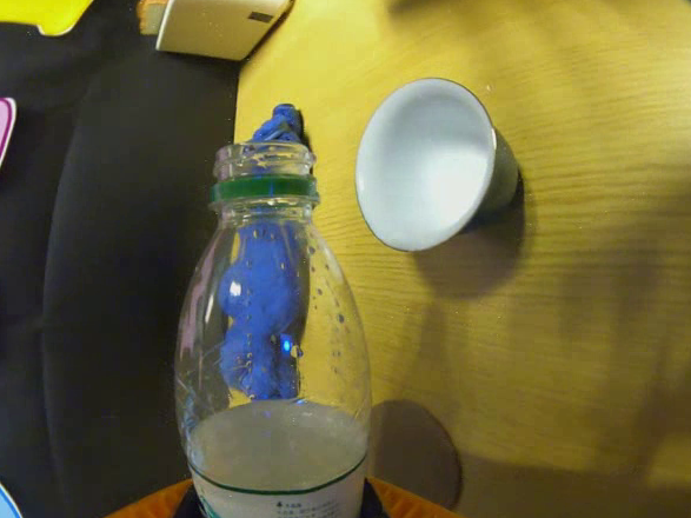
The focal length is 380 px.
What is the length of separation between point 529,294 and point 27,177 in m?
0.515

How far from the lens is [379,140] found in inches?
6.49

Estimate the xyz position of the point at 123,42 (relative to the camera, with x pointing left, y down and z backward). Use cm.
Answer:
(31.6, -41.0, -42.9)

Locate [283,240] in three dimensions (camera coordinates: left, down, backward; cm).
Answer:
(1.6, -0.5, -9.6)

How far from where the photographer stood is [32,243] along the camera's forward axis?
0.338 m

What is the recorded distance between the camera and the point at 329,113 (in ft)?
1.072

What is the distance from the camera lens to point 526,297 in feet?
0.488

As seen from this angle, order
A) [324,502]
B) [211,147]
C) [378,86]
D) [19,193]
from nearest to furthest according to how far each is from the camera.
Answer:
[324,502] → [378,86] → [19,193] → [211,147]

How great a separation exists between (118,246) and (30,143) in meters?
0.209

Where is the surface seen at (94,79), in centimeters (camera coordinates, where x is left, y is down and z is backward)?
(33.4, -31.6, -40.2)

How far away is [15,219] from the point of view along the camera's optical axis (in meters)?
0.324

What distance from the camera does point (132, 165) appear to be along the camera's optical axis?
17.43 inches

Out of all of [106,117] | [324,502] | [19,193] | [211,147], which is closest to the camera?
[324,502]

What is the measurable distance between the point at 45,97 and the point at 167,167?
228 mm

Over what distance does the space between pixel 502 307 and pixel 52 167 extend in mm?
501

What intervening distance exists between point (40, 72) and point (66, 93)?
6.7 centimetres

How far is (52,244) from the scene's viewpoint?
1.173 ft

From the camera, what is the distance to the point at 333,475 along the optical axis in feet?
0.289

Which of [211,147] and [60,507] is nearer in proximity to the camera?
[60,507]

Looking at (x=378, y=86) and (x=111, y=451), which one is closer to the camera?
(x=378, y=86)

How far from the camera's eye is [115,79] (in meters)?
0.426

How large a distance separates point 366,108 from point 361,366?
0.245 m

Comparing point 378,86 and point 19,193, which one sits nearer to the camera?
point 378,86
